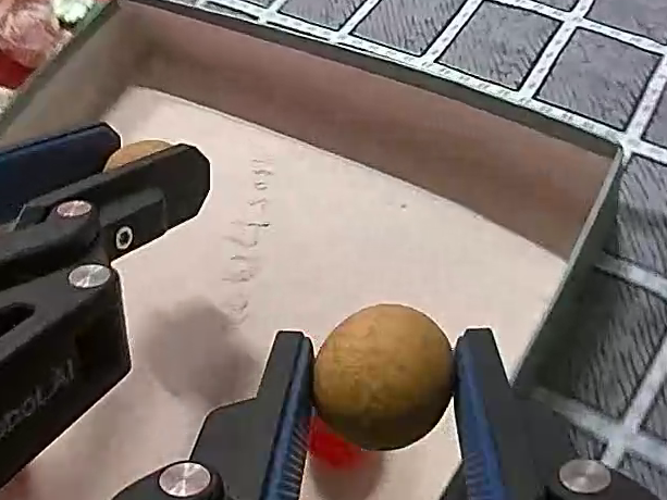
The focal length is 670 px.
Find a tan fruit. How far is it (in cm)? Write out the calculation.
Location: (381, 382)
Opposite edges: (383, 304), (383, 450)
Size in the image = 450 − 304 = 146 px
Physical size ≈ 2.6 cm
Distance from the camera = focal length × physical size / size in the image = 670 × 2.6 / 146 = 11.9 cm
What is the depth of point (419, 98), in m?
0.197
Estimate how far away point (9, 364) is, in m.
0.076
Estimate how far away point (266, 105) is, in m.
0.235
